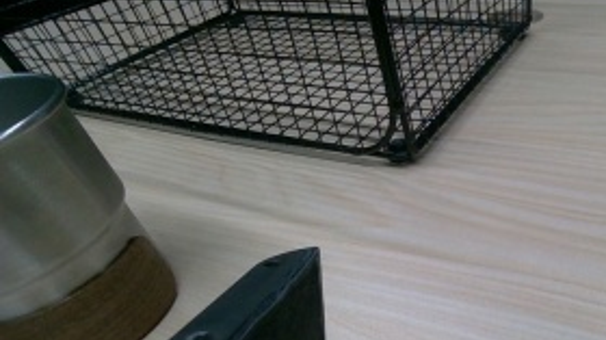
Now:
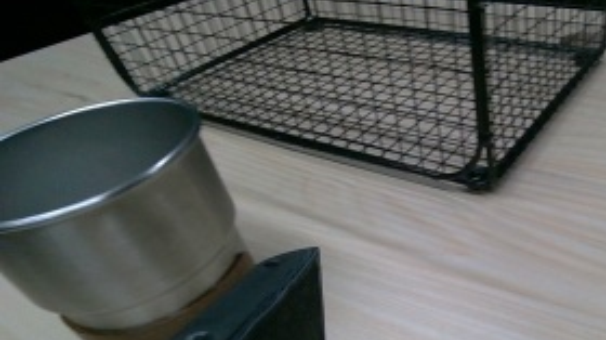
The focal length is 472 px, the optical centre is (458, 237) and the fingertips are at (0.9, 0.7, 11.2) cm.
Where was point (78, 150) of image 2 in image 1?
out of view
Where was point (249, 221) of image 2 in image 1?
[162, 212]
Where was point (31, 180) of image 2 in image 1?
out of view
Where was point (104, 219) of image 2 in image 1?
out of view
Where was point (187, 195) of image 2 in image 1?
[52, 168]
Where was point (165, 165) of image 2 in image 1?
[17, 131]
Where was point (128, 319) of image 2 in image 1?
[4, 309]
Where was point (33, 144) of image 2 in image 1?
out of view
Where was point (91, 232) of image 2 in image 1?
out of view
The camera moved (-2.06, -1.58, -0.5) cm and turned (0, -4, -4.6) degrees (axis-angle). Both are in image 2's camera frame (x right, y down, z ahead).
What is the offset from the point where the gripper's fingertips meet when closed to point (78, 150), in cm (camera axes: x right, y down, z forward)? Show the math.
In image 1: out of view, so can't triangulate
Depth ≈ 18.2 cm
Right of the camera ≈ -14.8 cm
Down from the camera ≈ -3.4 cm
From the fingertips = (right, down, depth) − fingertips = (-14.8, -3.4, 18.2) − (0.9, 0.7, 11.2) = (-15.7, -4.1, 7.0) cm
Between the fingers? no
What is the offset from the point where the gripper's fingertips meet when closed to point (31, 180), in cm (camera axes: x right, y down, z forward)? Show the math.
In image 1: out of view, so can't triangulate
Depth ≈ 17.3 cm
Right of the camera = (x − centre x) × depth ÷ focal length = (31 − 458) × 17.3 ÷ 472 = -15.7 cm
Down from the camera = (y − centre y) × depth ÷ focal length = (180 − 237) × 17.3 ÷ 472 = -2.1 cm
From the fingertips = (right, down, depth) − fingertips = (-15.7, -2.1, 17.3) − (0.9, 0.7, 11.2) = (-16.6, -2.8, 6.1) cm
Between the fingers? no
